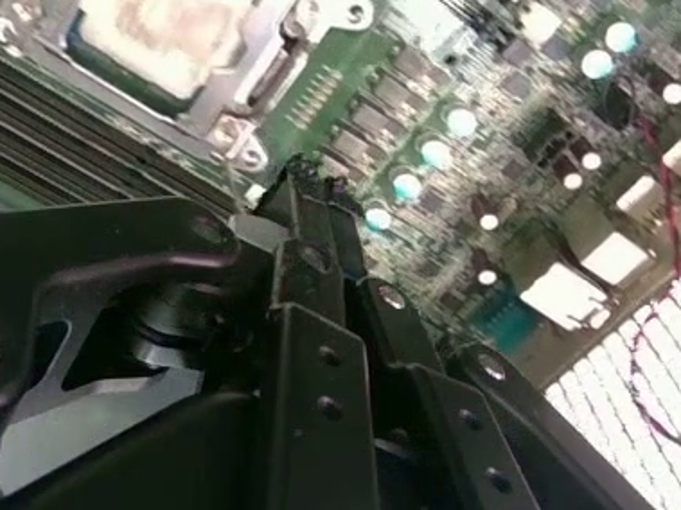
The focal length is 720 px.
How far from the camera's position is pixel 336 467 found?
0.242ft

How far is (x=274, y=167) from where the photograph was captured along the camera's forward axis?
0.234m

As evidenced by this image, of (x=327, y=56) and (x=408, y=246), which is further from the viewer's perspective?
(x=408, y=246)

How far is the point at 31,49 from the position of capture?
8.08 inches

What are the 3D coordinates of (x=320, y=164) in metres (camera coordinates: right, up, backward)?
(-0.007, 0.029, -0.229)

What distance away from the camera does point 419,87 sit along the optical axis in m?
0.222

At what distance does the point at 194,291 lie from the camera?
4.13 inches

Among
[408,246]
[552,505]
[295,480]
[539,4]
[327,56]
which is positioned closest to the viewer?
[295,480]

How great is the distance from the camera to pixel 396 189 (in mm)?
232

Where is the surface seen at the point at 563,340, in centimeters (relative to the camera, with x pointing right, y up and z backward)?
(7.3, -2.8, -24.4)

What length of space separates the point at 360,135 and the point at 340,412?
153mm

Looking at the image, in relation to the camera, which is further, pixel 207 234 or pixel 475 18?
pixel 475 18

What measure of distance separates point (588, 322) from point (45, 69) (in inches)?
7.38

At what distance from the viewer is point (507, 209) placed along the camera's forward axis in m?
0.243

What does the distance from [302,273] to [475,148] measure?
0.440ft

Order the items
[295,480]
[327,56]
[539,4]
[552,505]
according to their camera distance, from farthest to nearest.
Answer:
[327,56] → [539,4] → [552,505] → [295,480]

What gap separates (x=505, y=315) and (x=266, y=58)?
0.124 m

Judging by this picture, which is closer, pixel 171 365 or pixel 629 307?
pixel 171 365

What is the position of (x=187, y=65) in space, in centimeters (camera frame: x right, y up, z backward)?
(-4.5, 5.6, -20.6)

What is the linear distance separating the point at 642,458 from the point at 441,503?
5.36 inches

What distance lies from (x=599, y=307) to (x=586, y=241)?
0.84 inches

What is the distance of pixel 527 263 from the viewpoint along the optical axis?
0.783 feet

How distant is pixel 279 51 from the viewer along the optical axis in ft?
0.682
